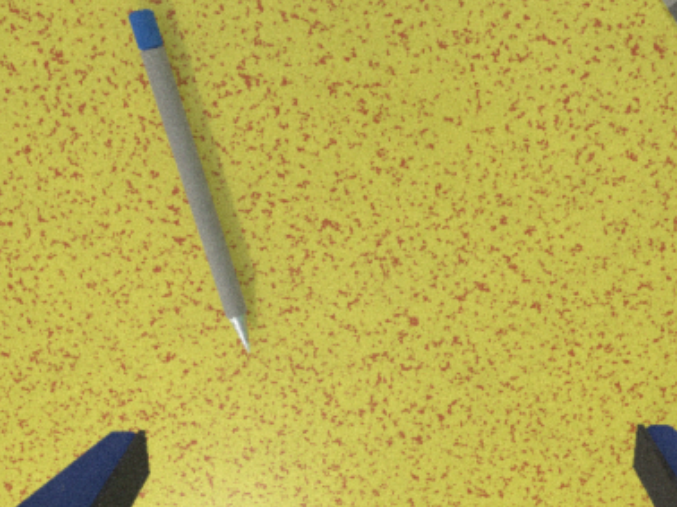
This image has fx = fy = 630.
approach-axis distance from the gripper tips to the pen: 95 mm
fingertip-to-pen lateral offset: 66 mm left
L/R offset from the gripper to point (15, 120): 126 mm left
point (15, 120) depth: 209 mm
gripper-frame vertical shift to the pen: 37 mm up
